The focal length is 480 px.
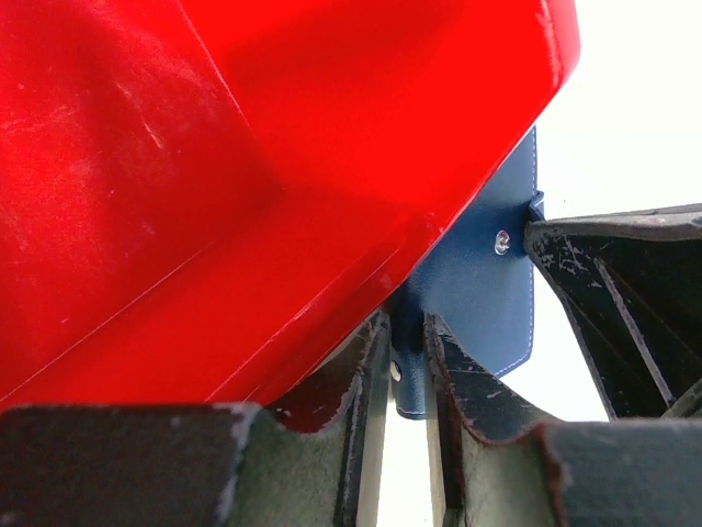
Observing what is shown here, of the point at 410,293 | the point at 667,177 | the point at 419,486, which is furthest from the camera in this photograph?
the point at 667,177

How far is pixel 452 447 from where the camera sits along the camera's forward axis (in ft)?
0.312

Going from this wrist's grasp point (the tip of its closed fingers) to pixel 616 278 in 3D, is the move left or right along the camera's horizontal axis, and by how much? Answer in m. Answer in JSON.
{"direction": "right", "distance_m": 0.060}

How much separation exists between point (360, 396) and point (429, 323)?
4.6 centimetres

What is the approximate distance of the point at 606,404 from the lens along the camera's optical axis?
129 millimetres

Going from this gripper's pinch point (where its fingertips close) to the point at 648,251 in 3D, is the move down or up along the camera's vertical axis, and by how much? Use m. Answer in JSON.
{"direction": "up", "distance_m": 0.022}

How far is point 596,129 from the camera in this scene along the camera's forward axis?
235 mm

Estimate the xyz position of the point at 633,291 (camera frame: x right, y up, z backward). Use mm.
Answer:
(78, -8, -124)

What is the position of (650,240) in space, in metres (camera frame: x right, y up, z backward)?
(0.076, 0.006, -0.112)

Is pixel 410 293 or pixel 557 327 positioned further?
pixel 557 327

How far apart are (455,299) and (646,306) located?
5.7cm

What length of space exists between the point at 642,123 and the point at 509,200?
182mm

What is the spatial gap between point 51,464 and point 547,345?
0.224 meters

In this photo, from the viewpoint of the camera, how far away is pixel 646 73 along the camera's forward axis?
0.898ft

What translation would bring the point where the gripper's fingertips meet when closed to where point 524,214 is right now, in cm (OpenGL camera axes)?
(4.7, 3.7, -1.9)

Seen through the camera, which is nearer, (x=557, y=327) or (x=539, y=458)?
(x=539, y=458)

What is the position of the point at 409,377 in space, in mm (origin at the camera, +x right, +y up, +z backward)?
(19, -37, -152)

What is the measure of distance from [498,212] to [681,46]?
0.900 feet

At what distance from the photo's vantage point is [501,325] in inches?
6.69

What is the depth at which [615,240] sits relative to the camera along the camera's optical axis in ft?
0.414

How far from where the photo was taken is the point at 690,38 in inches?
12.59

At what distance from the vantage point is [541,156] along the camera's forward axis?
0.666 ft

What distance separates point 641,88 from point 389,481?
0.875 ft

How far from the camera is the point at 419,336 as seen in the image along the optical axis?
0.150 meters

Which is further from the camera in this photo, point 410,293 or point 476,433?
point 410,293

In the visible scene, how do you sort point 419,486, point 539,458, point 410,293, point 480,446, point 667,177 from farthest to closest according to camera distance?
point 667,177 → point 419,486 → point 410,293 → point 480,446 → point 539,458

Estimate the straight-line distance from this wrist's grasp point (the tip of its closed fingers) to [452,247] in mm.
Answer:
30
